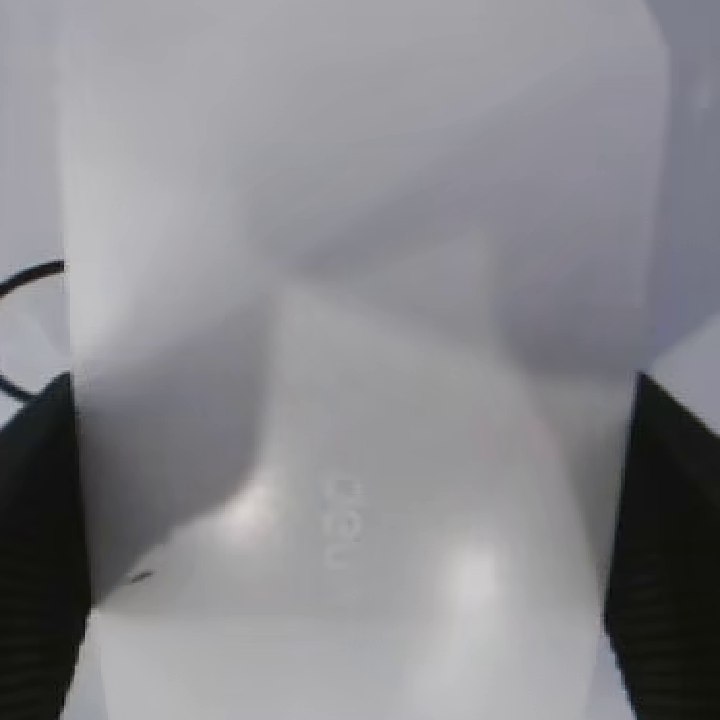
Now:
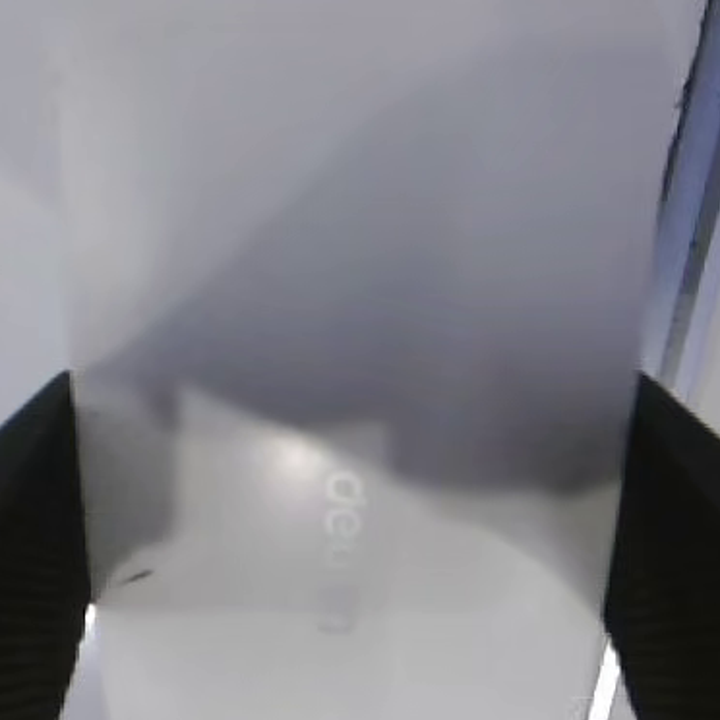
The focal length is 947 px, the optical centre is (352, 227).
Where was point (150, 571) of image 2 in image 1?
moved
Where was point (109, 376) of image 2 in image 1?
moved
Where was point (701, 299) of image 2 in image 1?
out of view
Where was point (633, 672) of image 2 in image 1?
on the gripper
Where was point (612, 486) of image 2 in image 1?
on the gripper
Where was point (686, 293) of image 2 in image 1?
out of view
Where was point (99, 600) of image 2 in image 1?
moved
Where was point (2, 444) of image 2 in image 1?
on the gripper
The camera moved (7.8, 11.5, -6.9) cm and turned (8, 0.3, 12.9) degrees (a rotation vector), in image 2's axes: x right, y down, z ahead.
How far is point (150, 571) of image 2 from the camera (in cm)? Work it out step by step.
Same point in image 1: it moved, so can't triangulate
Depth by eye ≈ 11.5 cm
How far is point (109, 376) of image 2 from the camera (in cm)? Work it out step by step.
Same point in image 1: it moved, so can't triangulate
Depth by eye ≈ 10.8 cm
